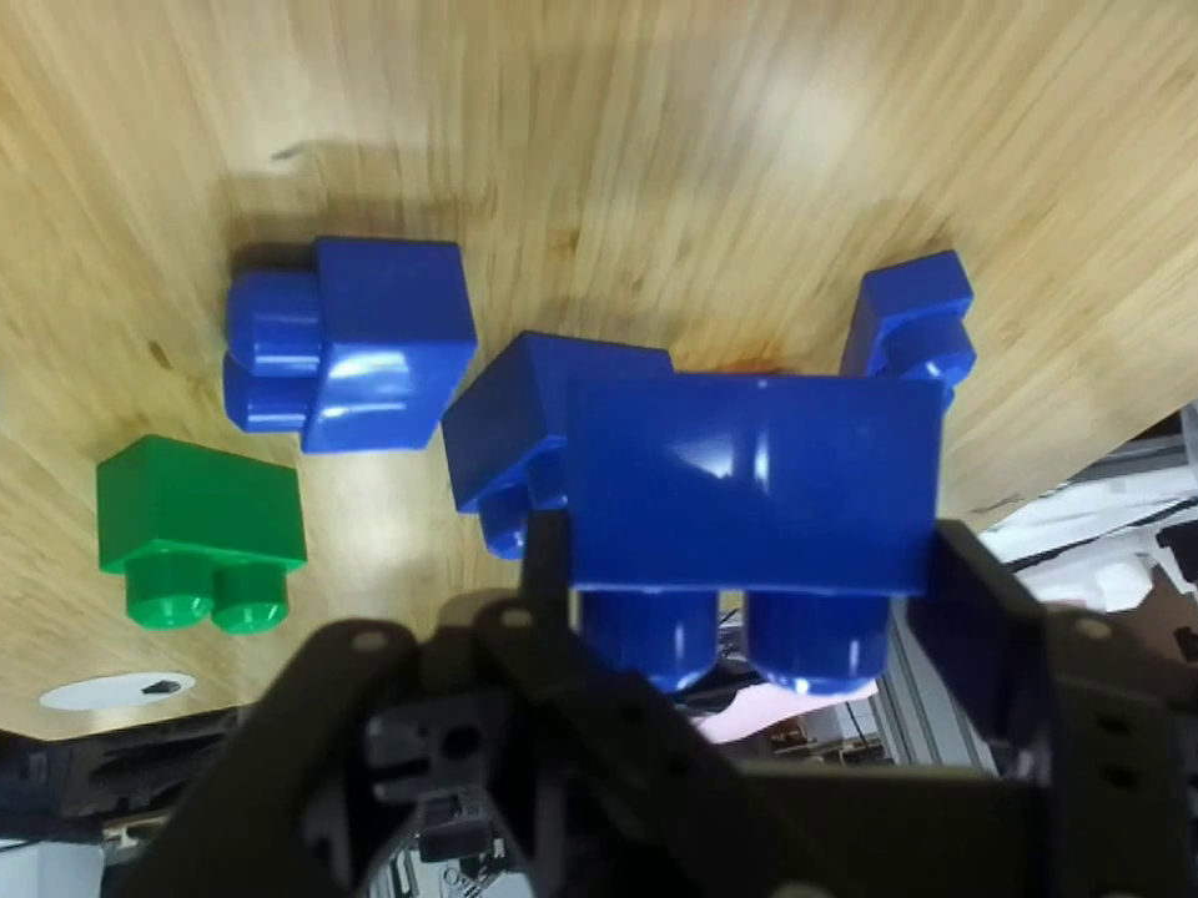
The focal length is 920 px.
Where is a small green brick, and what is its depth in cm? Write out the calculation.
Position in the image: (202, 521)
Endpoints: (195, 623), (206, 448)
Span in pixels = sqrt((206 - 195)^2 + (623 - 448)^2) = 175 px
True span: about 5.8 cm
Distance = focal length * true span / span in pixels = 920 * 5.8 / 175 = 30.5 cm
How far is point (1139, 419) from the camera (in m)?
0.536
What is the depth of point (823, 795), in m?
0.092
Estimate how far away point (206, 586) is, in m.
0.296
